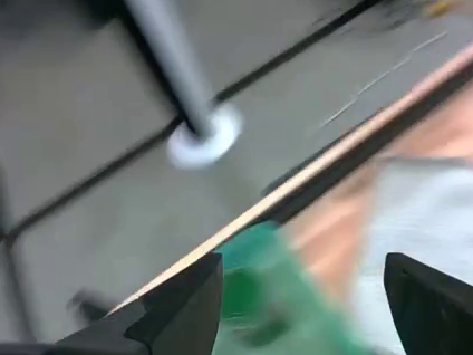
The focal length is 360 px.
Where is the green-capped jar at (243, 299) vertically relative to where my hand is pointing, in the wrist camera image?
3.9 inches down
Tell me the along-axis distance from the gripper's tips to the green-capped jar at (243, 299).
~5.0 inches
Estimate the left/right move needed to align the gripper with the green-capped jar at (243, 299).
1.2 inches left
